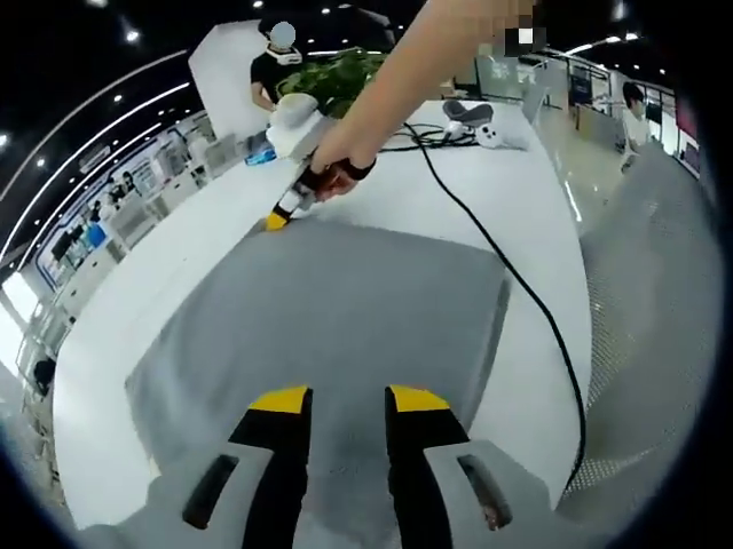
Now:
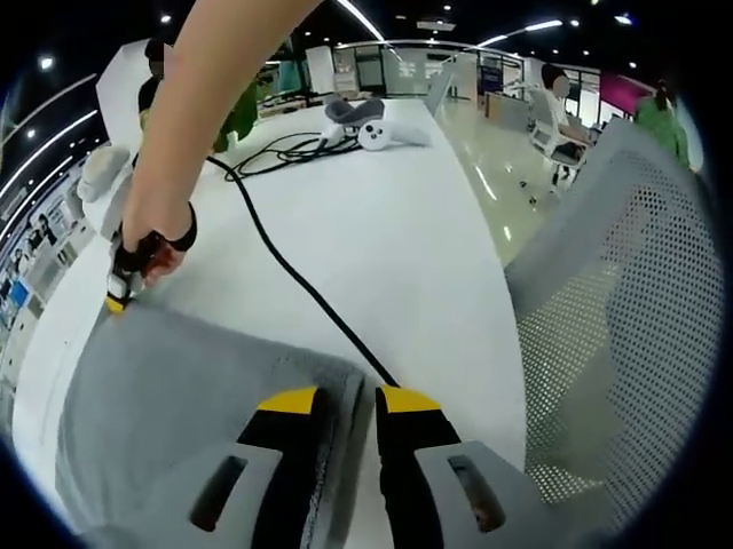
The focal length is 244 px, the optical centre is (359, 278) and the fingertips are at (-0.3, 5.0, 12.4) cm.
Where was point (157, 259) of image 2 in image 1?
[332, 183]
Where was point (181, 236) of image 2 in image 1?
[366, 166]
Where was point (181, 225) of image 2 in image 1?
[370, 159]
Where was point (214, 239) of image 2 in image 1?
[371, 190]
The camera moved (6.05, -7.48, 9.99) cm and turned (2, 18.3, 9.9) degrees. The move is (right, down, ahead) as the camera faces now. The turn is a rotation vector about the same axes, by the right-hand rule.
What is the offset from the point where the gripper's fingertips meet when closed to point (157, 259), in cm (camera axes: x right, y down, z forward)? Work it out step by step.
In image 1: (332, 183)
Lens distortion: too large to triangulate
Depth by eye ≈ 18.3 cm
Right of the camera ≈ -20.5 cm
Down from the camera ≈ -2.0 cm
From the fingertips = (right, down, depth) - fingertips = (-20.5, -2.0, 18.3) - (-0.3, 5.0, 12.4) = (-20.2, -7.0, 5.9) cm
Is that point where the fingertips would close? no
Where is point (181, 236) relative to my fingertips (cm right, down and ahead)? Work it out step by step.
In image 1: (366, 166)
Lens distortion: too large to triangulate
Depth by eye ≈ 16.4 cm
Right of the camera ≈ -15.1 cm
Down from the camera ≈ -3.6 cm
From the fingertips = (right, down, depth) - fingertips = (-15.1, -3.6, 16.4) - (-0.3, 5.0, 12.4) = (-14.8, -8.6, 4.0) cm
Is that point where the fingertips would close? no
